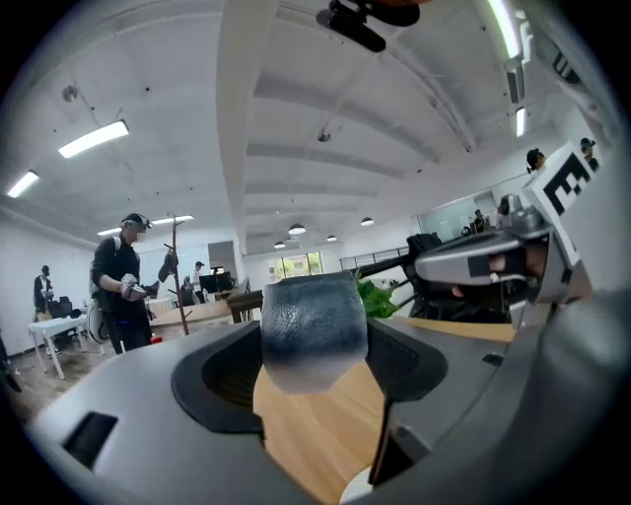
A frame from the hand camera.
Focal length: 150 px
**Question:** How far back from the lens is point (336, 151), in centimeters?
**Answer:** I'd estimate 344.7 cm.

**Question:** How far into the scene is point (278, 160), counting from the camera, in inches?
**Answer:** 132.7 in, roughly.

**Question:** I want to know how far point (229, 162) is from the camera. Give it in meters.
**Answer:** Close to 1.176 m.

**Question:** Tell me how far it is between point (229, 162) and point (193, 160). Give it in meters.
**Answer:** That's roughly 2.565 m.

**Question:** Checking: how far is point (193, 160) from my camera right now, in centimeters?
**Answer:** Roughly 247.4 cm from the viewpoint.

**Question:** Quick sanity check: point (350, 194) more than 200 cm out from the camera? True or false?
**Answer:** True

